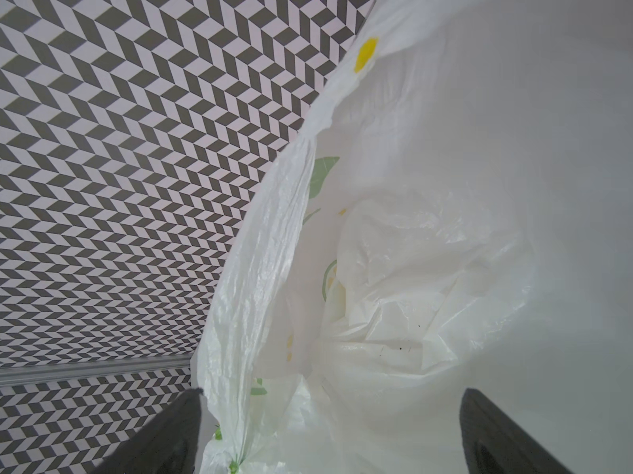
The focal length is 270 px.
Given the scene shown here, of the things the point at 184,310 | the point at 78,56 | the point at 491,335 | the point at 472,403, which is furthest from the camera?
the point at 184,310

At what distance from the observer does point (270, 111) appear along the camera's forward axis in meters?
0.465

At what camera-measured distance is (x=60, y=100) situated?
354 millimetres

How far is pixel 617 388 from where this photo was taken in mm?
159

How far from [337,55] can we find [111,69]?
326mm

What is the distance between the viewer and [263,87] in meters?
0.437

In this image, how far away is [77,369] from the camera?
0.719m

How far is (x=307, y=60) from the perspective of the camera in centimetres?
43.3

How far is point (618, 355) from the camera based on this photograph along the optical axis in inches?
6.31

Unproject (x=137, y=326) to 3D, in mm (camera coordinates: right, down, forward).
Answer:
(-484, 230, 714)

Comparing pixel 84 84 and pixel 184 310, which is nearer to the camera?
pixel 84 84

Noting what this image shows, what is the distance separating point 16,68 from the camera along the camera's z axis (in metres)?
0.321

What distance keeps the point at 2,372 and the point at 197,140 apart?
0.749 m

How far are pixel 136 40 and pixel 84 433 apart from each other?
0.867 metres

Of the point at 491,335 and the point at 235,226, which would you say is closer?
the point at 491,335

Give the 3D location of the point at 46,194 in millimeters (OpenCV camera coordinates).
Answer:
(-430, -63, 421)

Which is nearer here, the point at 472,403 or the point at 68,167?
the point at 472,403

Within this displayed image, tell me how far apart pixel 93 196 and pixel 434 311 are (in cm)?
54.5

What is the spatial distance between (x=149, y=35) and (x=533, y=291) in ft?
1.624

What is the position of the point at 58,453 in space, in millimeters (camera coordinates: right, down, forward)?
(-623, 489, 630)

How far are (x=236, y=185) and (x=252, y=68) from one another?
0.202 meters

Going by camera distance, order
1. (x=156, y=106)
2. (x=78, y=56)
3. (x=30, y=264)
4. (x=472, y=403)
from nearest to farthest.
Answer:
(x=472, y=403) < (x=78, y=56) < (x=156, y=106) < (x=30, y=264)

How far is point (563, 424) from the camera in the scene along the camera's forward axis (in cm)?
17.5
